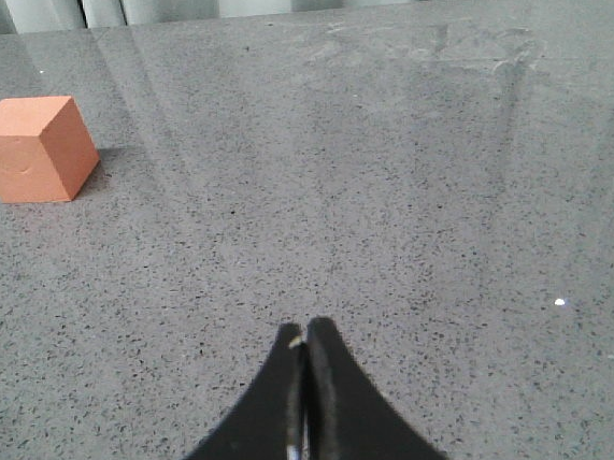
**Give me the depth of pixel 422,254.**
339 mm

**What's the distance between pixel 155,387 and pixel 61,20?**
621 mm

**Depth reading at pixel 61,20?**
715 mm

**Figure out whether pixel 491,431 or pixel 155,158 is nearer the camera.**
Pixel 491,431

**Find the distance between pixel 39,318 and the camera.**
327 mm

